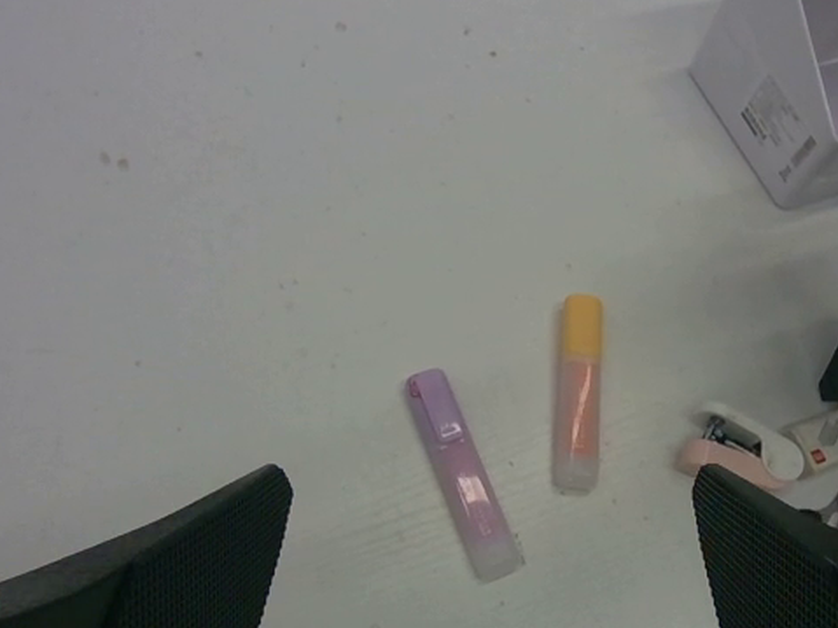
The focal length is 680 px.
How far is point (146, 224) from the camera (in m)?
0.392
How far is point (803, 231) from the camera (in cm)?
48.9
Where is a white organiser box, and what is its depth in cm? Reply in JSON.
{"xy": [798, 60], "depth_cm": 42.7}
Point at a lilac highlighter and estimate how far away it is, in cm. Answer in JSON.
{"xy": [492, 546], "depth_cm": 35.4}
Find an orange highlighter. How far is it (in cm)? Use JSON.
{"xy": [581, 350], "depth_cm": 39.8}
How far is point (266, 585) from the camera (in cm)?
14.0
